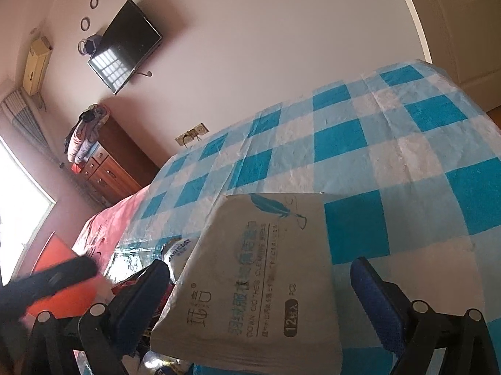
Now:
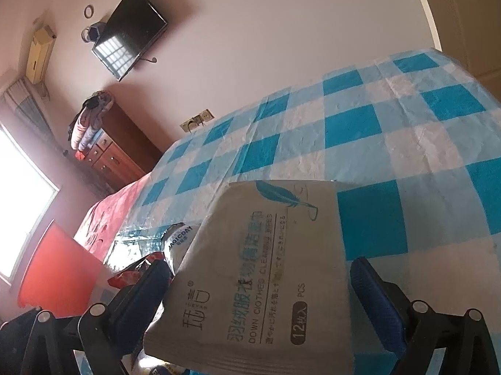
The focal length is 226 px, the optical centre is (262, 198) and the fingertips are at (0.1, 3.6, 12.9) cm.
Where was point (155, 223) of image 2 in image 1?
[155, 236]
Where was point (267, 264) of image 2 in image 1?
[262, 267]
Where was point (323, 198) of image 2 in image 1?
[311, 209]
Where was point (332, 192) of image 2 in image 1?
[319, 203]
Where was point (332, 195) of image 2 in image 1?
[320, 206]
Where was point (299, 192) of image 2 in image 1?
[290, 203]
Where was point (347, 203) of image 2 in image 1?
[333, 213]
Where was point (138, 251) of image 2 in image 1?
[139, 263]
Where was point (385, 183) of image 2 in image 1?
[369, 193]
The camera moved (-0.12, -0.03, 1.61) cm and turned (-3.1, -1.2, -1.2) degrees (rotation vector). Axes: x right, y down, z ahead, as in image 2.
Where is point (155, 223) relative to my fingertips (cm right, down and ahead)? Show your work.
In image 1: (155, 236)
Lens distortion: too large to triangulate
Depth ≈ 30.0 cm
Right of the camera ≈ -15.5 cm
Down from the camera ≈ 3.7 cm
From the fingertips = (right, down, depth) − fingertips = (-15.5, 3.7, 30.0) − (0.1, 3.6, 12.9) = (-15.6, 0.1, 17.1) cm
Between the fingers? no
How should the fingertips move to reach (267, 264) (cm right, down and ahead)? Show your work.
In image 1: (262, 267)
Lens distortion: small
With the camera's turn undone = (262, 267) rotated by (3.1, 1.2, 1.2) degrees = (265, 254)
Parallax in y = 254 − 264 = -10 px
Pixels from centre = 254 − 198 = 56 px
Depth = (focal length × move down − pixels from centre × move ahead) / parallax = (226 × (-0.03) − 56 × 1.61) / (-10) = (-6.78 − 90.16) / (-10) = -96.94 / (-10) = 9.7 cm
Right of the camera = (x − centre x) × depth / focal length = (267 − 262) × 9.7 / 226 = 0.2 cm
Down from the camera = (y − centre y) × depth / focal length = (264 − 198) × 9.7 / 226 = 2.8 cm
From the fingertips = (right, down, depth) − fingertips = (0.2, 2.8, 9.7) − (0.1, 3.6, 12.9) = (0.1, -0.8, -3.2) cm
Between the fingers? maybe
